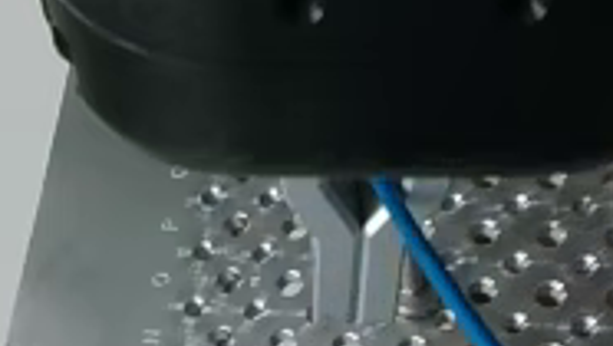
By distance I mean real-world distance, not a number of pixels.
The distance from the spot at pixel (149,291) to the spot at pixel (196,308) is 0.017m.
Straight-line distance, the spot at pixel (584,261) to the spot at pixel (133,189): 0.150m.
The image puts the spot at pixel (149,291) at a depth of 0.323m.
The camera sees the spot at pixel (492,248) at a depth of 0.312m.
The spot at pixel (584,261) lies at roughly 0.307m from the camera.
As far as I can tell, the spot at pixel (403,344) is 0.305m from the camera.
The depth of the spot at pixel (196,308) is 0.319m.
